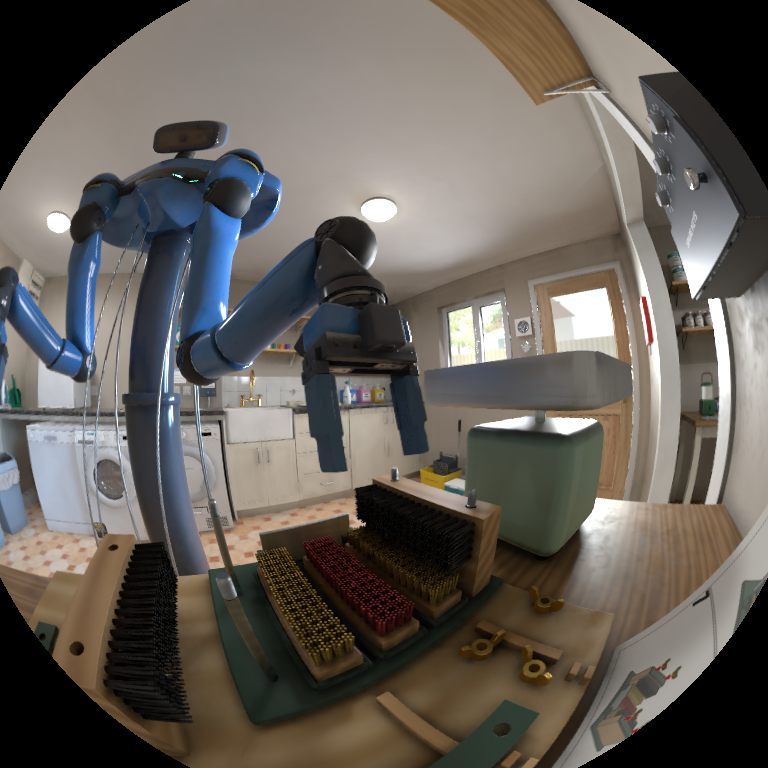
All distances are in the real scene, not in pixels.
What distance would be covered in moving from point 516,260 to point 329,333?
2559 millimetres

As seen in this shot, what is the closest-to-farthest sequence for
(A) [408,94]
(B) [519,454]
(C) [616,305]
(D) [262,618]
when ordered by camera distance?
(D) [262,618] < (B) [519,454] < (A) [408,94] < (C) [616,305]

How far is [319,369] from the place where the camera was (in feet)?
0.62

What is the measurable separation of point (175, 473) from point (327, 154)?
1.51 meters

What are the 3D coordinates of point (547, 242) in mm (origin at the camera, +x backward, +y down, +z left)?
(-1673, -1208, -1396)

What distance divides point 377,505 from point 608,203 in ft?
7.14

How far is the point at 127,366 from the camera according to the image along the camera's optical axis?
5.213 ft

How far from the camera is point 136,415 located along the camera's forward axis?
0.43 meters

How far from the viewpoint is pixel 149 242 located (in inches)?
18.46

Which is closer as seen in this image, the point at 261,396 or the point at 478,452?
the point at 478,452

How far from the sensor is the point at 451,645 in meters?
0.12

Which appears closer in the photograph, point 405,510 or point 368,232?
point 405,510

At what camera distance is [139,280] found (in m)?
1.61

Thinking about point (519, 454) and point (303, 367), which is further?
point (519, 454)

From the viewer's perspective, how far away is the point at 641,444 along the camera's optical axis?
1216 millimetres

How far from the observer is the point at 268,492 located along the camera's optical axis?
1.94 meters

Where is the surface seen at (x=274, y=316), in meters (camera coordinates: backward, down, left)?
(-0.281, -0.080, 0.130)

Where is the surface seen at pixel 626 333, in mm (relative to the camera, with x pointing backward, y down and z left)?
(-1330, -384, -1844)

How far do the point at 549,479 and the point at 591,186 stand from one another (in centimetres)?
185.9

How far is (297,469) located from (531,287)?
104.60 inches

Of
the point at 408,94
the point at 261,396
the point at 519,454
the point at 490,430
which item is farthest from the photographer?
the point at 261,396

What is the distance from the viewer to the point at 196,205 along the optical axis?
44.4 centimetres

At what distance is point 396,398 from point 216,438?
1881 mm
